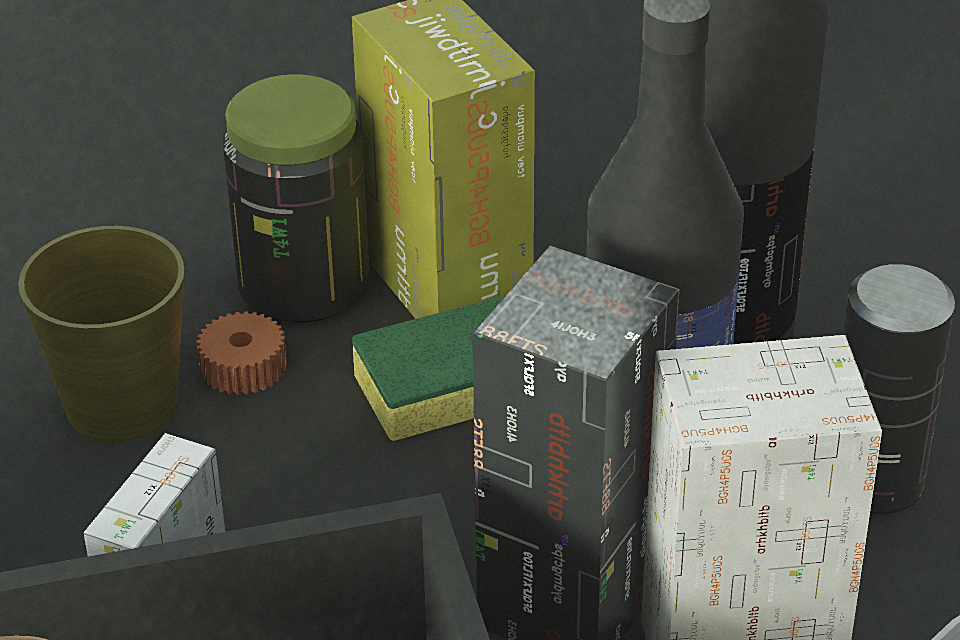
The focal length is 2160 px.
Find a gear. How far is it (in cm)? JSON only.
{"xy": [241, 353], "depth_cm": 122.6}
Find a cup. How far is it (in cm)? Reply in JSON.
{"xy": [114, 359], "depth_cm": 114.9}
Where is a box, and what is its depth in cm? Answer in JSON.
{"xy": [444, 153], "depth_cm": 117.3}
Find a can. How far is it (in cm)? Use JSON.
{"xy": [900, 370], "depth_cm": 108.1}
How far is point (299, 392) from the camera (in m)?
1.231
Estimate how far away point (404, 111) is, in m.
1.188
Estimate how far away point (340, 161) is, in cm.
121.4
